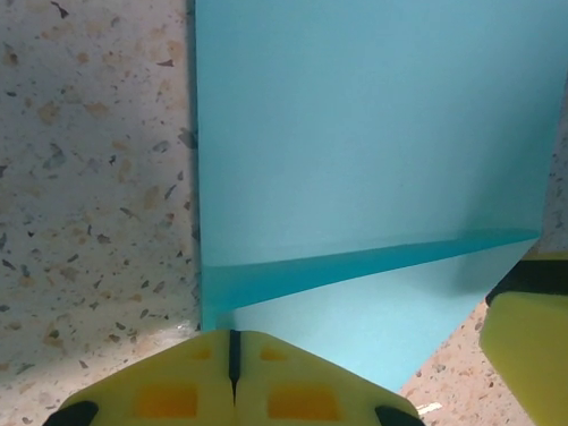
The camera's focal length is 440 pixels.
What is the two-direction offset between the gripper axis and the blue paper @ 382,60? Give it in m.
Move the gripper 0.03 metres to the right and 0.05 metres up.

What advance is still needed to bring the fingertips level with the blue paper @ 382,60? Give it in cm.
Approximately 4 centimetres.

